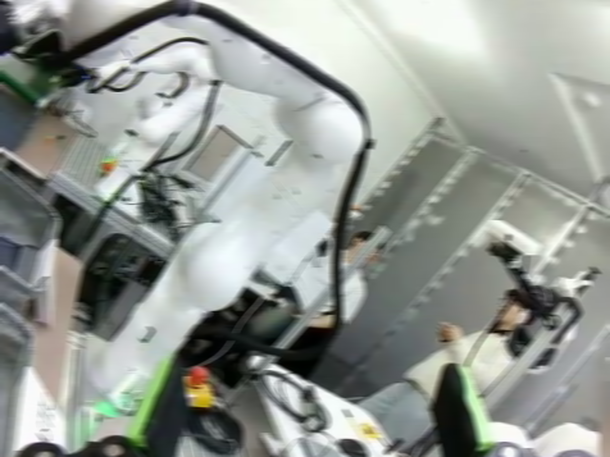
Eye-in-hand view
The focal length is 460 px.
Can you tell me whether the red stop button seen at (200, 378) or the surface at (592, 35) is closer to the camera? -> the red stop button seen at (200, 378)
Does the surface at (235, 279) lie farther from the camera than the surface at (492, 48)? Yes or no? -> no
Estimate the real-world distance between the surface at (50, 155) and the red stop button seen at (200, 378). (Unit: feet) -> 4.1 feet
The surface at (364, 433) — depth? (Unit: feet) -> 4.2 feet
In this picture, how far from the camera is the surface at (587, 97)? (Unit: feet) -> 7.0 feet
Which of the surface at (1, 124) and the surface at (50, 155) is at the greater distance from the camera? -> the surface at (50, 155)
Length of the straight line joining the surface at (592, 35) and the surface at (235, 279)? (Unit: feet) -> 6.7 feet
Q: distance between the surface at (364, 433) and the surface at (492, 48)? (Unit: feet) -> 7.4 feet
